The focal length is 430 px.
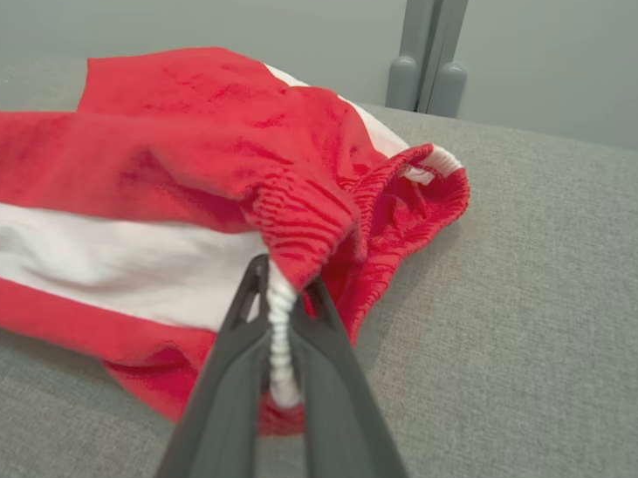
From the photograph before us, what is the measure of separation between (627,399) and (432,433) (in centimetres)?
8.2

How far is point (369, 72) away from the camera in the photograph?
2.220 feet

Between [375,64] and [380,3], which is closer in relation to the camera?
[380,3]

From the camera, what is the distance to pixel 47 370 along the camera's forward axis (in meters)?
0.18

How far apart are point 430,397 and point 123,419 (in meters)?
0.12

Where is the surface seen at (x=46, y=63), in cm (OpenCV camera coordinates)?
(-26.1, -17.0, 37.9)

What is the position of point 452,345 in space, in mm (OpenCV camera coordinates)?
(58, 47, 197)

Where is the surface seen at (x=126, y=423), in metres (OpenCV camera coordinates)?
(-0.078, 0.076, 0.168)

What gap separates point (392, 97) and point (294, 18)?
19.2cm

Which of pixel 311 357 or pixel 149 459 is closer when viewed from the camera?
pixel 311 357

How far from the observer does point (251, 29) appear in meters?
0.68

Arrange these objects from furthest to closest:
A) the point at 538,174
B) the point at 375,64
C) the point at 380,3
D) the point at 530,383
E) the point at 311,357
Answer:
1. the point at 375,64
2. the point at 380,3
3. the point at 538,174
4. the point at 530,383
5. the point at 311,357

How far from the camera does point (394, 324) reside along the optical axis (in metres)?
0.20

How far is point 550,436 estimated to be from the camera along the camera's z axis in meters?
0.17

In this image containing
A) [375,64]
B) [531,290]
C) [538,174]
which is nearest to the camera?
[531,290]

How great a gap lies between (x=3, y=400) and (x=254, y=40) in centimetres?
65.3

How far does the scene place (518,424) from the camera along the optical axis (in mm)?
177

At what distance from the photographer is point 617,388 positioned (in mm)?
188

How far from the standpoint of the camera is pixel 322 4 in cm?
61.8

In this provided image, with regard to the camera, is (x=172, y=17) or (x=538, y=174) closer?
(x=538, y=174)

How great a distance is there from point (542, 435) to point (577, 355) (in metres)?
0.04

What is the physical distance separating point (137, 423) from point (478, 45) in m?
0.62

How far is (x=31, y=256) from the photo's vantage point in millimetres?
138
